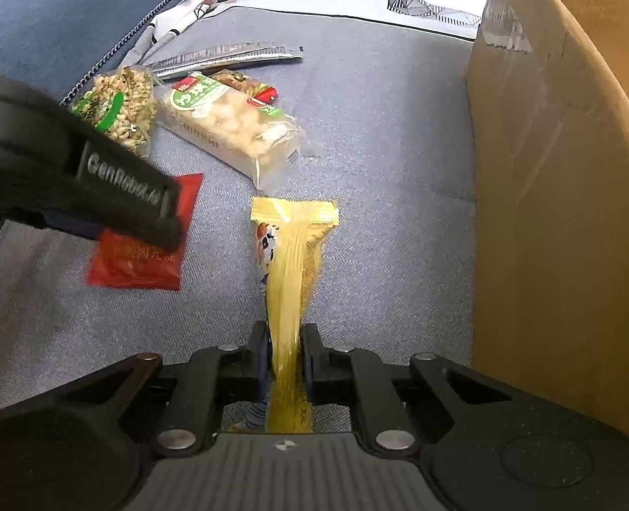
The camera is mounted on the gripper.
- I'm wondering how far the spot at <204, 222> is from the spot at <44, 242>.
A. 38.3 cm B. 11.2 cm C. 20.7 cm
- B
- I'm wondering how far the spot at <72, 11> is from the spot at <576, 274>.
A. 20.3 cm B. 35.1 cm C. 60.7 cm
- B
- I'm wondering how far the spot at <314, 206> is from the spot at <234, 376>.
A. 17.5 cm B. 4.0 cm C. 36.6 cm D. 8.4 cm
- D
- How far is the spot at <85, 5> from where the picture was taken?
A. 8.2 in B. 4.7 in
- A
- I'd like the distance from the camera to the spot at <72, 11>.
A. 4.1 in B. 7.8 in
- B
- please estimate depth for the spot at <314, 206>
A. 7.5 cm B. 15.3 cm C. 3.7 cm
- B
